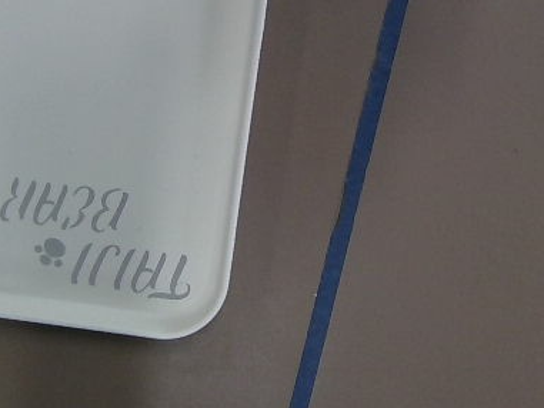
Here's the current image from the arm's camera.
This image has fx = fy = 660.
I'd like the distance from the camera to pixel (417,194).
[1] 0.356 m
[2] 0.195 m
[1] 0.356 m
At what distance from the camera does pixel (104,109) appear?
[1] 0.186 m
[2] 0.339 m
[2] 0.339 m
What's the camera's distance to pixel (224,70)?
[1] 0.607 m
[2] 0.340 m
[2] 0.340 m
